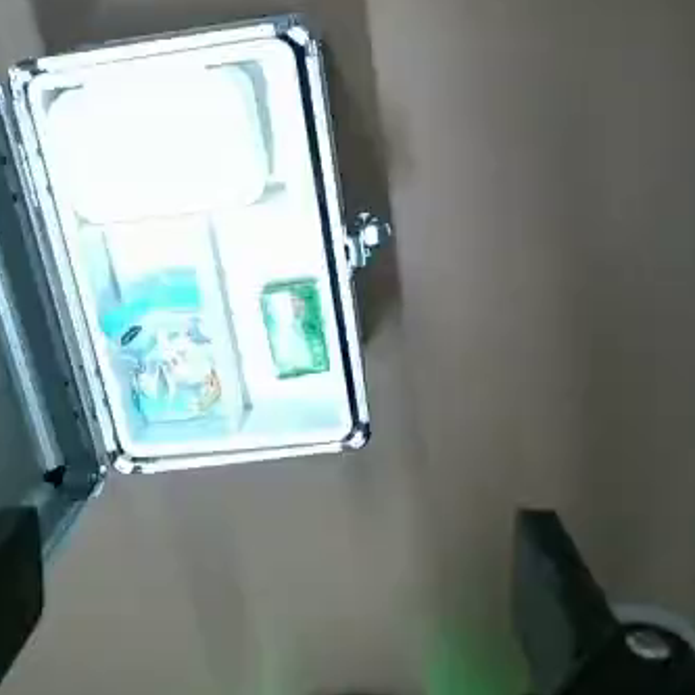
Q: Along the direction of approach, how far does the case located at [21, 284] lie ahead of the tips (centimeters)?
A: 30.3 cm ahead.
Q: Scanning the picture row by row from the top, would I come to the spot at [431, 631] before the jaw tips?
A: No.
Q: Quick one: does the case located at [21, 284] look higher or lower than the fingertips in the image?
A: In the image, the case located at [21, 284] appears higher than the fingertips.
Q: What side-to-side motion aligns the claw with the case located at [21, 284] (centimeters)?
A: Best guess: 16.9 cm left.
